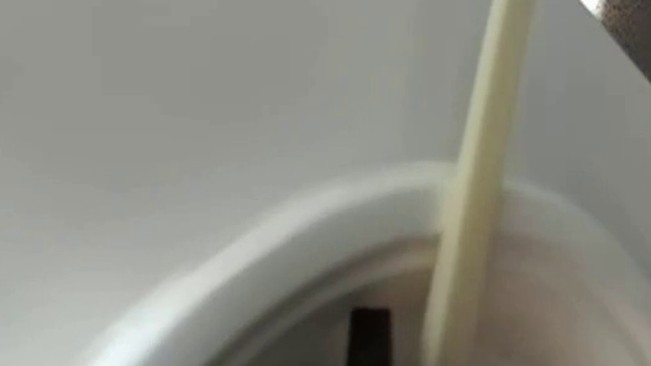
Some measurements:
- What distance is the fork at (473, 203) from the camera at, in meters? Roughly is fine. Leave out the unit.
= 0.18
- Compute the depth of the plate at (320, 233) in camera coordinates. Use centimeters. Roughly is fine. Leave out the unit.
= 16
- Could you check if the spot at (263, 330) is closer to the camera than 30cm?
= yes
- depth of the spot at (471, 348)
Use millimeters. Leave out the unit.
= 172
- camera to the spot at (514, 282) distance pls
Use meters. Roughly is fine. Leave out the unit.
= 0.19
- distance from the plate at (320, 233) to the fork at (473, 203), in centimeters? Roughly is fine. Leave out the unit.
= 3
